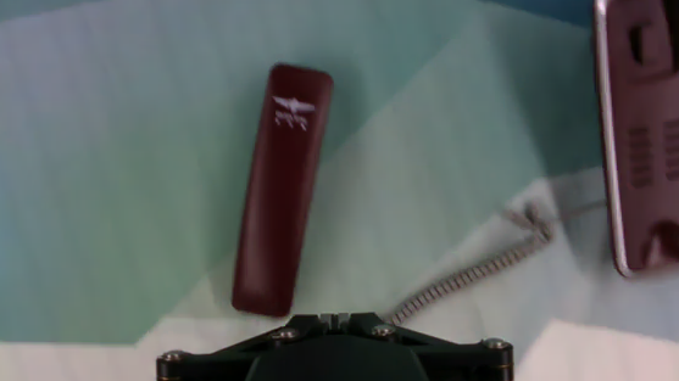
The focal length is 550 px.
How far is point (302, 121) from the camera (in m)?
0.398
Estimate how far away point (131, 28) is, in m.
0.437
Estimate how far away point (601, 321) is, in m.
0.441
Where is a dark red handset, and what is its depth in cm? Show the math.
Location: (298, 97)
Opposite edges: (256, 313), (303, 68)
Size in the image = sqrt((303 - 256)^2 + (313 - 68)^2) = 249 px
Actual size: about 18.7 cm
Depth = focal length * actual size / size in the image = 550 * 18.7 / 249 = 41.3 cm
